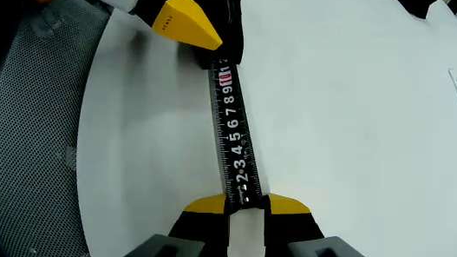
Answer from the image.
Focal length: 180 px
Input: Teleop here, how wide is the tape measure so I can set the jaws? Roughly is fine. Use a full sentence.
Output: The physical width of the tape measure comes out to 23 millimetres.
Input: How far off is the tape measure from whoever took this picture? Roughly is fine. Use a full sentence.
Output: Looking through the camera, the tape measure is about 119 millimetres away.
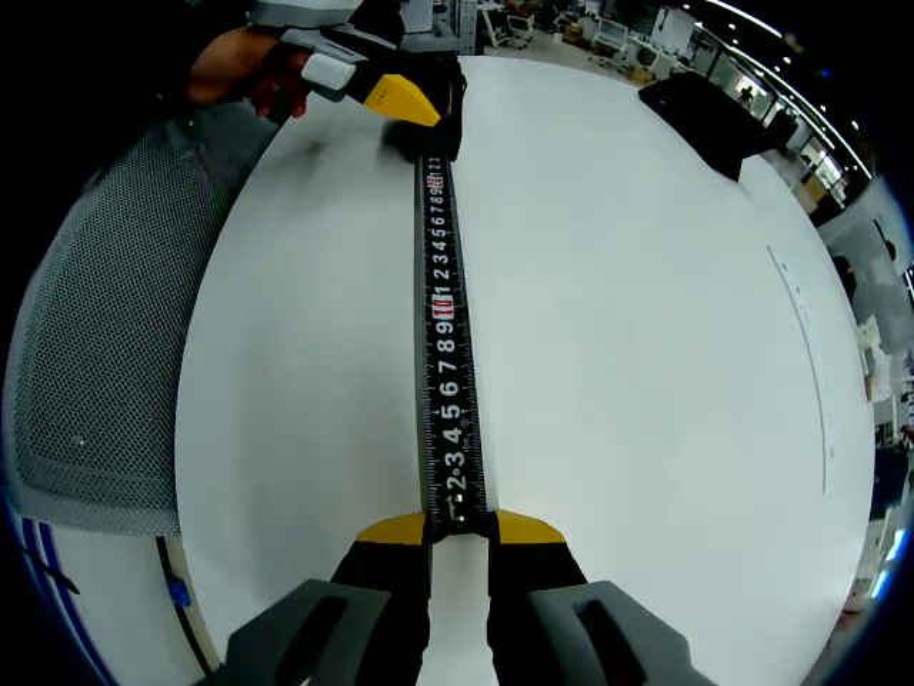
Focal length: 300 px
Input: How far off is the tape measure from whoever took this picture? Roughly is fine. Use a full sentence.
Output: Looking through the camera, the tape measure is about 122 millimetres away.
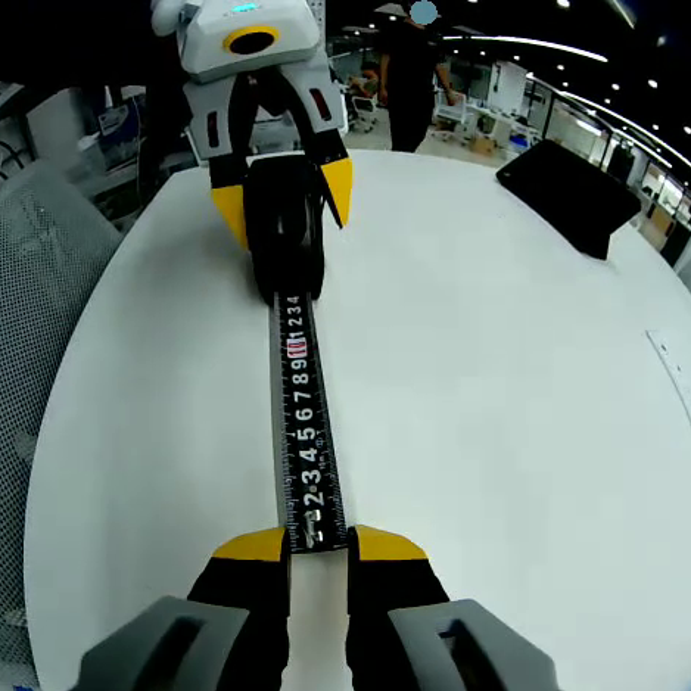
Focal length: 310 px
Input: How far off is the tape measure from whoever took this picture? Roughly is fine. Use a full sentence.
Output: Looking through the camera, the tape measure is about 118 millimetres away.
